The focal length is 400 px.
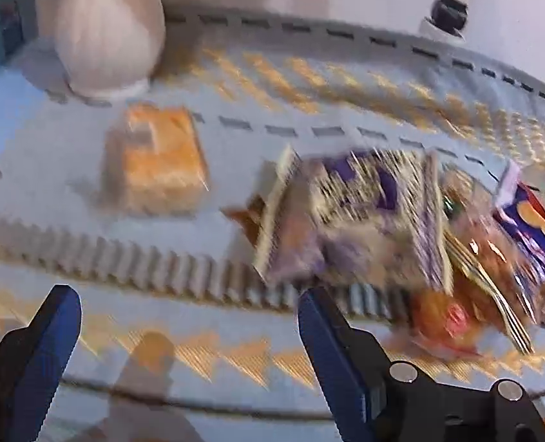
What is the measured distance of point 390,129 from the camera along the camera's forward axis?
1.100ft

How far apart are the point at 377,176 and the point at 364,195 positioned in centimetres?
1.5

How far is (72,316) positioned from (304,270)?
12.1 cm

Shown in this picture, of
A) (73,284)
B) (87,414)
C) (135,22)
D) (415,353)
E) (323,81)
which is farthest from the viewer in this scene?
(323,81)

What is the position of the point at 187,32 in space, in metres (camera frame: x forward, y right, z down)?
(0.332, -0.073, -0.175)

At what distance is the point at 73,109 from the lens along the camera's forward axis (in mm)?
278

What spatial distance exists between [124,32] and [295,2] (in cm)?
19.0

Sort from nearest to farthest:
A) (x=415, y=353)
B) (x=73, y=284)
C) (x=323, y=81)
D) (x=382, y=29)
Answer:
(x=73, y=284)
(x=415, y=353)
(x=382, y=29)
(x=323, y=81)

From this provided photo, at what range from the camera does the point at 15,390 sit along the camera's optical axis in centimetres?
6.2

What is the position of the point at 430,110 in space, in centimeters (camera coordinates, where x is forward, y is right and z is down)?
(34.9, 15.5, -10.0)

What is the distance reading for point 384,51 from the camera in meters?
0.32

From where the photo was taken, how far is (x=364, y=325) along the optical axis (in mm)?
218

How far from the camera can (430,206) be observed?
0.21 m

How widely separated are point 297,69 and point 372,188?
0.18 m

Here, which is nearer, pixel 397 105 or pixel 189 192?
pixel 189 192

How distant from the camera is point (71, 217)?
0.21 meters

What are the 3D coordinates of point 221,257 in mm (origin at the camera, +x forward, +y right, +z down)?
(224, -28, 21)

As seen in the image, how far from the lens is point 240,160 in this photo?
0.28 meters

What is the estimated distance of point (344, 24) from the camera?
31.2 cm

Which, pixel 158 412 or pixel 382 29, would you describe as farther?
pixel 382 29

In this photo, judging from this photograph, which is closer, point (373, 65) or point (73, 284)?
point (73, 284)

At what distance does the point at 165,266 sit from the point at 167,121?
0.315 feet

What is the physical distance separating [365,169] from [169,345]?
0.14 meters
